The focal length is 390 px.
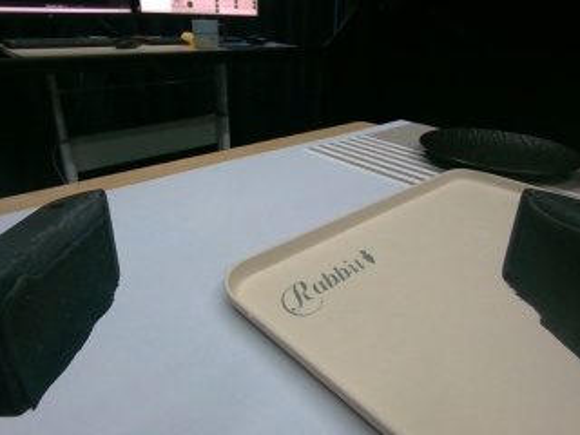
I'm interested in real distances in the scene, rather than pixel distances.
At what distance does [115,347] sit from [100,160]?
1619 mm

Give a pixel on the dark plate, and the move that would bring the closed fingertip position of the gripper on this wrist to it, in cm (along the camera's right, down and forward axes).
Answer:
(501,149), offset (30.8, -10.4, 48.1)

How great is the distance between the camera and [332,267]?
319 millimetres

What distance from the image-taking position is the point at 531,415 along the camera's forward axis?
0.660 feet

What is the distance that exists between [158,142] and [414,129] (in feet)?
4.348

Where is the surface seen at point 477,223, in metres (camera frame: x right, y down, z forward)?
(0.186, 0.006, 0.394)

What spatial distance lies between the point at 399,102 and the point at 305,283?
926 millimetres

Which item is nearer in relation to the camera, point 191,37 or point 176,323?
point 176,323

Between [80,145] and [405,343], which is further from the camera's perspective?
[80,145]

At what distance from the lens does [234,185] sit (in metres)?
0.476

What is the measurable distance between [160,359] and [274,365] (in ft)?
0.222

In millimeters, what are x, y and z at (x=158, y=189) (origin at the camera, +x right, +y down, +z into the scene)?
(-155, -33, 459)

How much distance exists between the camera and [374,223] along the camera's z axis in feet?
1.267

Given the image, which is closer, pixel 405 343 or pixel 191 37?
pixel 405 343

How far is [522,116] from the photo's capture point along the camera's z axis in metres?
0.786

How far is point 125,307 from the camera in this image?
271mm

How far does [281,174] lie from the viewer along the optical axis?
514mm

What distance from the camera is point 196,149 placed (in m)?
1.904
